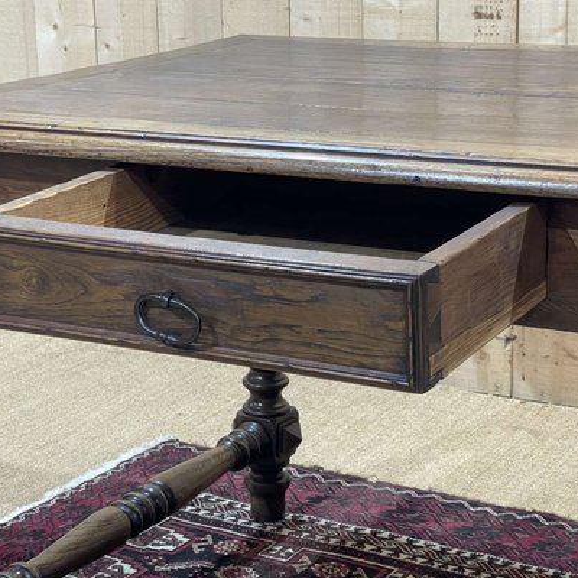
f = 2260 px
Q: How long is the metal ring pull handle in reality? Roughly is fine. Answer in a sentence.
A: Lengthwise, the metal ring pull handle comes in at around 7 cm.
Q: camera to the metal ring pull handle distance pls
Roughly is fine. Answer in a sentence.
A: The camera is separated from the metal ring pull handle by 223 cm.
